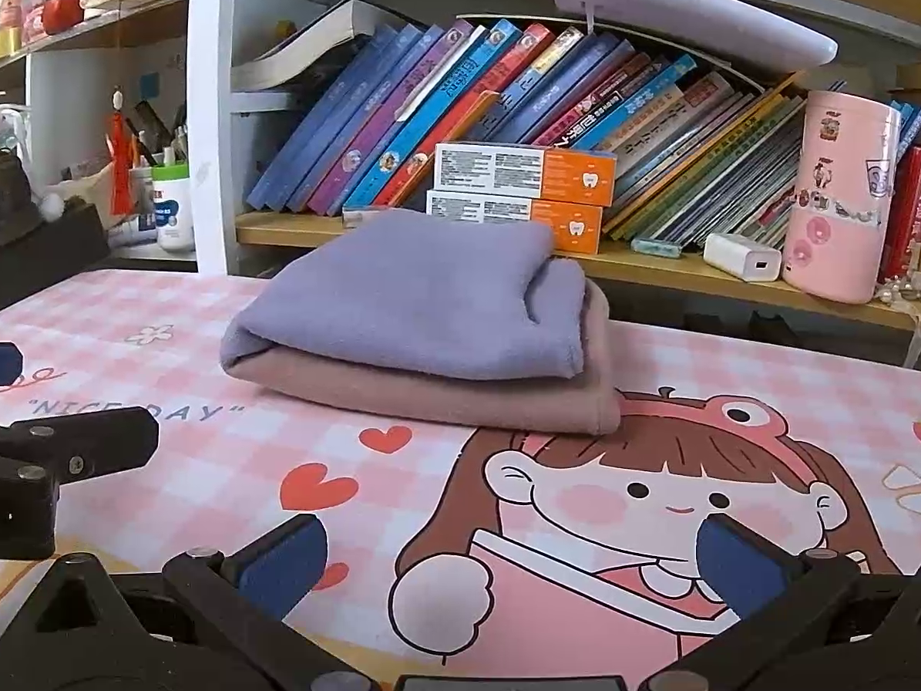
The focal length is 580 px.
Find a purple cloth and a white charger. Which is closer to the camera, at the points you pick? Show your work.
Purple cloth: at (414, 291), depth ~ 29.9 cm
White charger: at (740, 256), depth ~ 41.5 cm
Depths: 29.9 < 41.5
Closer: purple cloth
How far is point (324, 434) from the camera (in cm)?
26.6
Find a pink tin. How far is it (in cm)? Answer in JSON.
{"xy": [838, 221], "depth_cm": 37.2}
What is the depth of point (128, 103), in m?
0.698
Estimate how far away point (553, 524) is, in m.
0.220
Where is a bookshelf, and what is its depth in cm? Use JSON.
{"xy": [688, 273], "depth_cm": 42.9}
